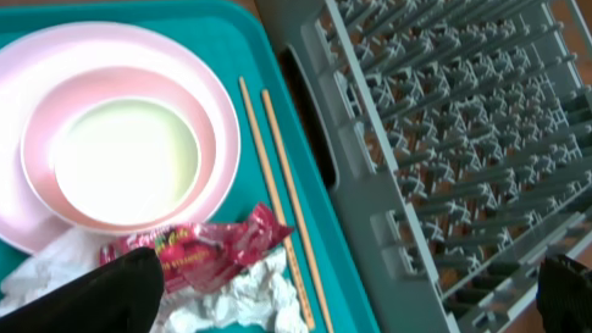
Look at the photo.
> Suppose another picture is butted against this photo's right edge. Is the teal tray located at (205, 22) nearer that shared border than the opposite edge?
no
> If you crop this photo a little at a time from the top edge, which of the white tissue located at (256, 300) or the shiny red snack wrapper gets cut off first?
the shiny red snack wrapper
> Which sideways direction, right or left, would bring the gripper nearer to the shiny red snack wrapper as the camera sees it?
left
